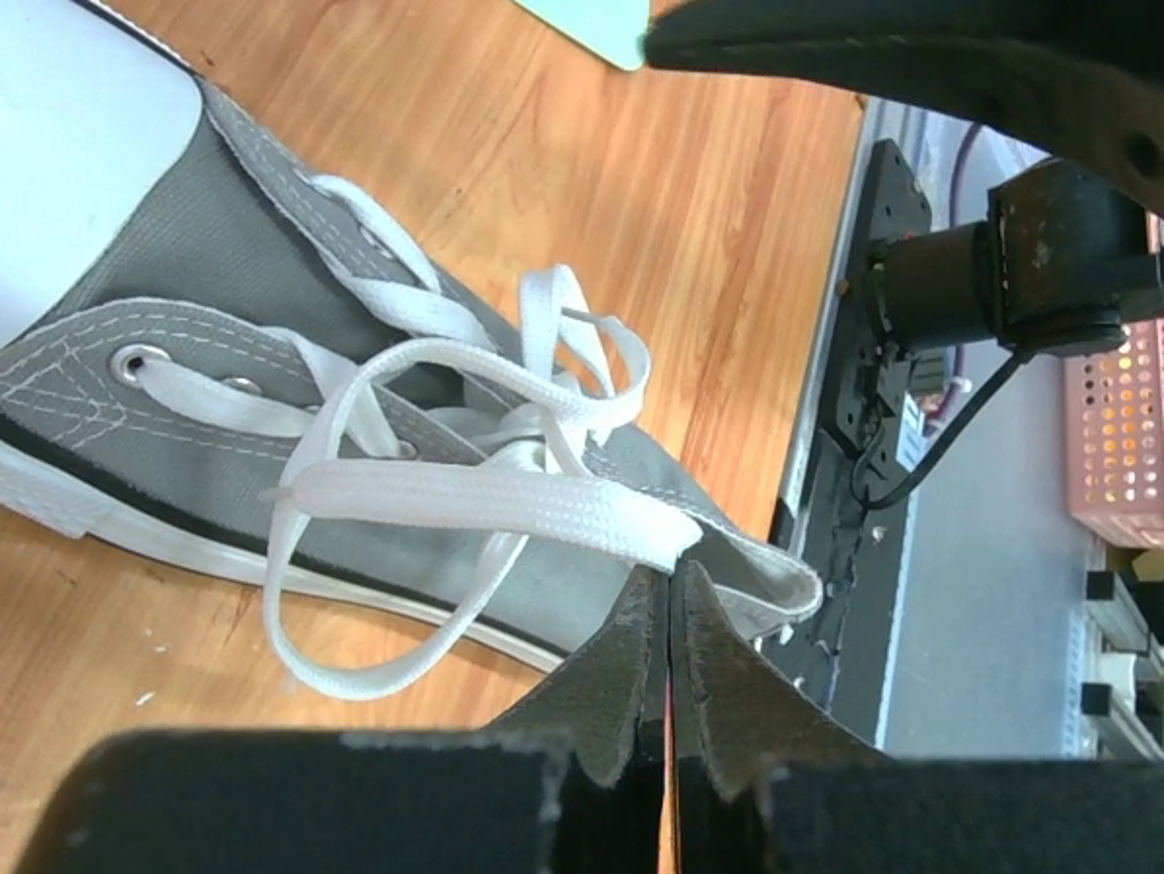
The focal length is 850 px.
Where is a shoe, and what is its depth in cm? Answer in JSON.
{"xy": [160, 340], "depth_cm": 14.7}
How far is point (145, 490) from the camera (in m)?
0.16
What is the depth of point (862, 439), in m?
0.44
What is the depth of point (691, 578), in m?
0.13
